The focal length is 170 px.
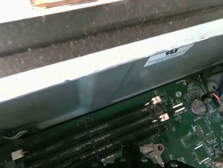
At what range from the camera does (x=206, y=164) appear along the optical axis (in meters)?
0.19

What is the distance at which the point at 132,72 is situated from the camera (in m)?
0.11

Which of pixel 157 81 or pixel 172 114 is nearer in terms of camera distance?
pixel 157 81

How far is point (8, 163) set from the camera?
6.25 inches

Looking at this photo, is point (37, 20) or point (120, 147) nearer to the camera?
point (37, 20)

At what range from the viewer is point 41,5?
0.23m

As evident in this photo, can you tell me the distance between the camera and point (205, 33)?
0.172ft

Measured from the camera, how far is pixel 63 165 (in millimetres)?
167

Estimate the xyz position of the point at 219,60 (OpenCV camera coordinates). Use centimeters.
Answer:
(13.3, -2.9, 20.0)

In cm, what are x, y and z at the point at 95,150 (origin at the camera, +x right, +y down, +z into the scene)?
(-1.6, 6.7, 17.4)

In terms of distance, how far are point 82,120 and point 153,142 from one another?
8.3 cm

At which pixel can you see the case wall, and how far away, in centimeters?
(47, 82), 4.0 centimeters

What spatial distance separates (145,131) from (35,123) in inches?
4.42

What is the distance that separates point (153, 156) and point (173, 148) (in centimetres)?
2.6

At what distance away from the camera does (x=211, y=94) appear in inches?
7.92

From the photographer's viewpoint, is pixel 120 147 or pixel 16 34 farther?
pixel 120 147

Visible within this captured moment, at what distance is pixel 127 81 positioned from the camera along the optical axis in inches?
4.81

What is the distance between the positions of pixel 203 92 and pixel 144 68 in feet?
0.50
